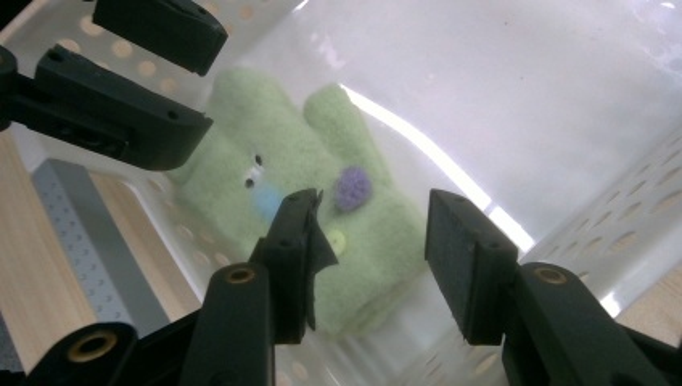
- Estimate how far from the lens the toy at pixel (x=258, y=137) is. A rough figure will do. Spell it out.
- six inches
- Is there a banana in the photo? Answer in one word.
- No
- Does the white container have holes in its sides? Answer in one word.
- Yes
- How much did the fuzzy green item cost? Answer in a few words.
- Can't tell from the photo.
